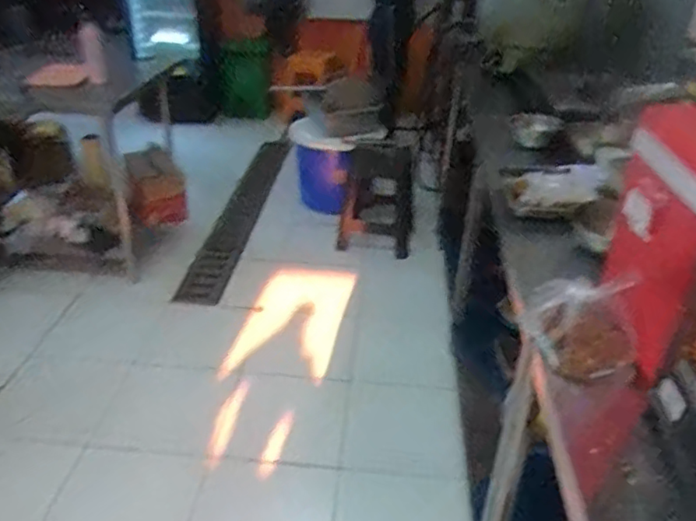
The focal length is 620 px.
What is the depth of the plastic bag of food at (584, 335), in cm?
105.4
